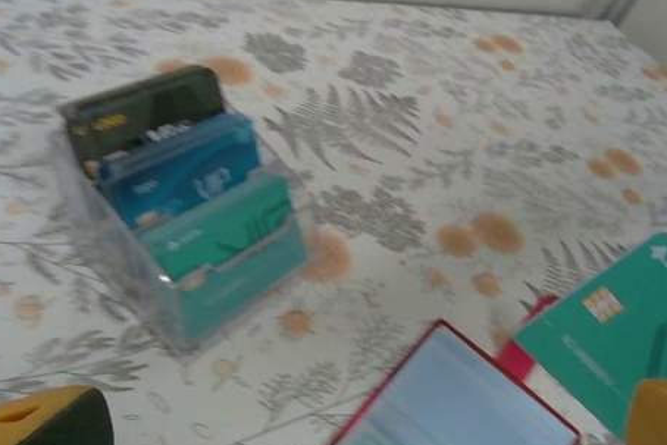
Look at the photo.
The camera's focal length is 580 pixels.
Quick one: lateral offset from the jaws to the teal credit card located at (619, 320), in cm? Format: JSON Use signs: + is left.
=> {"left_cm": -7.7}
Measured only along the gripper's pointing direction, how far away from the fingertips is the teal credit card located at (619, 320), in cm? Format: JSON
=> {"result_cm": 7.3}
